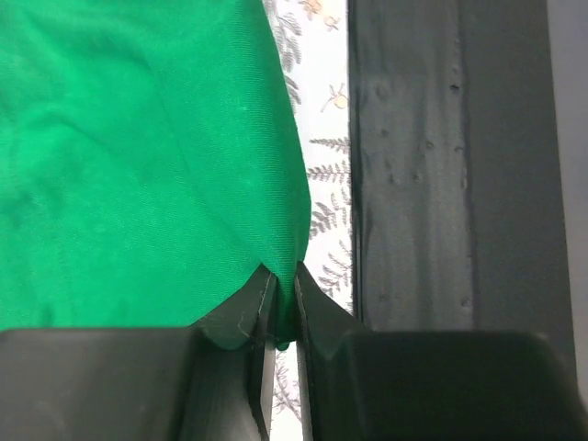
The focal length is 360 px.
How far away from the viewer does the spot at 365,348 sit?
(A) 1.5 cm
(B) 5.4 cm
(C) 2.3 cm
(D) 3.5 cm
D
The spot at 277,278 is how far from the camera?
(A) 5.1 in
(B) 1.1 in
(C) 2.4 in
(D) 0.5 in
A
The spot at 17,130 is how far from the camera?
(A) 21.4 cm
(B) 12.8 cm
A
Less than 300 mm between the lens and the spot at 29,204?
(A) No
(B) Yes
B
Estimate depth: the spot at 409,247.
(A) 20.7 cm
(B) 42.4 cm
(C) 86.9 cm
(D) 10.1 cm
A
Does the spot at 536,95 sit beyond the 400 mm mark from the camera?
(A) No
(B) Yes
A
